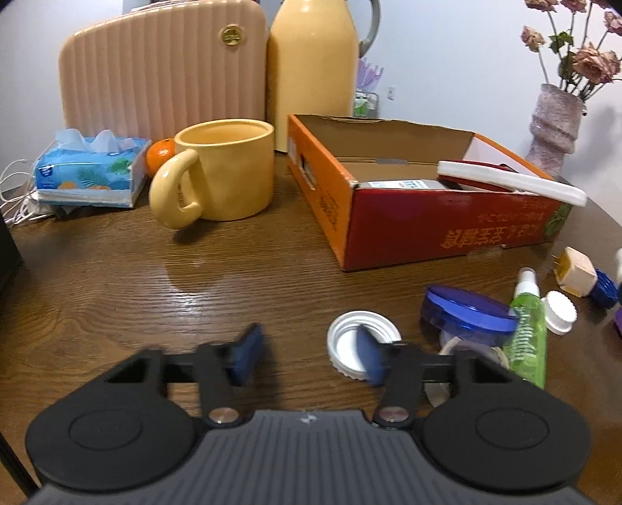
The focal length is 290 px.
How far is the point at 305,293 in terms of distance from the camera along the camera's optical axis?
0.20 meters

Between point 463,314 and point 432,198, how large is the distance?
0.09 meters

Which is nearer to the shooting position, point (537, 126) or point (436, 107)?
point (537, 126)

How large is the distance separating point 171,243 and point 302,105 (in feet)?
0.86

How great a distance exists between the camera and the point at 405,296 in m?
0.20

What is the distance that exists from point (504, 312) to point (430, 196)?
9.2 cm

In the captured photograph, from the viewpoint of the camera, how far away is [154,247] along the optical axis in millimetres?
226

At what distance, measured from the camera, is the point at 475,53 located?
0.86 meters

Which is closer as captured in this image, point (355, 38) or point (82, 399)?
point (82, 399)

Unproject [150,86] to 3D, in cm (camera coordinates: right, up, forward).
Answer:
(-20.6, 22.3, 28.5)

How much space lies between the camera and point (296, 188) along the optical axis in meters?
0.32

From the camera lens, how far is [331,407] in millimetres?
138

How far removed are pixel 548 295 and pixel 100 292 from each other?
368mm

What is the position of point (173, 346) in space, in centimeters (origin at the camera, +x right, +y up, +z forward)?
(-8.3, -5.3, 15.7)

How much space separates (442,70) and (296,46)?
4.007ft

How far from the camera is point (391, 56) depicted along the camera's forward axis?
1.51m

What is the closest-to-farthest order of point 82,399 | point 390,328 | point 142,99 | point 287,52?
1. point 82,399
2. point 390,328
3. point 142,99
4. point 287,52

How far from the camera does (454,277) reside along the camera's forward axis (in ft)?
0.73

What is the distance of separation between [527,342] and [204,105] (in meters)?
0.42

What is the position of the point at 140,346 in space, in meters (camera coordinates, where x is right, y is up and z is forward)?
(-0.105, -0.054, 0.153)

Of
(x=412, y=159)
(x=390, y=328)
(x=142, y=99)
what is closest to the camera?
(x=390, y=328)

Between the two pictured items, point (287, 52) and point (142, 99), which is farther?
point (287, 52)

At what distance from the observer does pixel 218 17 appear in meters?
0.25
